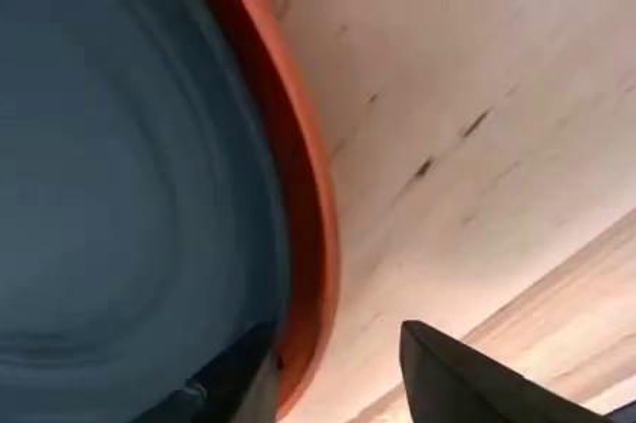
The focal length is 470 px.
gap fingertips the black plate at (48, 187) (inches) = 3.3
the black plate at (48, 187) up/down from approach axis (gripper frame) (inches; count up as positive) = 1.3
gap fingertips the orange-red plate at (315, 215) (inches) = 1.2
